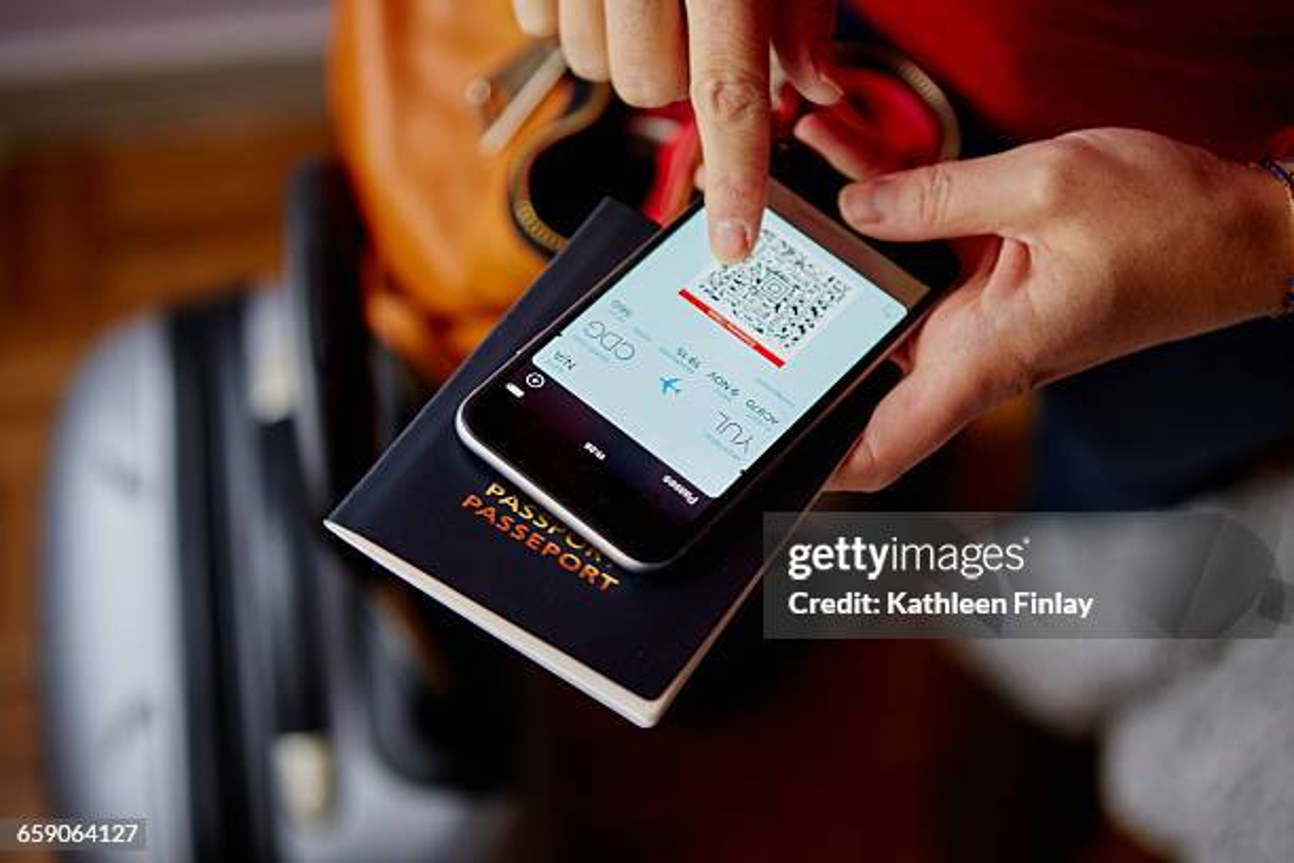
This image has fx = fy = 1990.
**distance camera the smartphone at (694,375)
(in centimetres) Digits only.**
52.1

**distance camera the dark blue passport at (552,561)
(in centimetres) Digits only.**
50.3

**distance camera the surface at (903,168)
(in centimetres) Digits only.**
54.1

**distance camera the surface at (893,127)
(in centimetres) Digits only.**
55.1

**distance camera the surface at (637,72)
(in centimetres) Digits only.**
52.3

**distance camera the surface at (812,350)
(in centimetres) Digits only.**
52.4

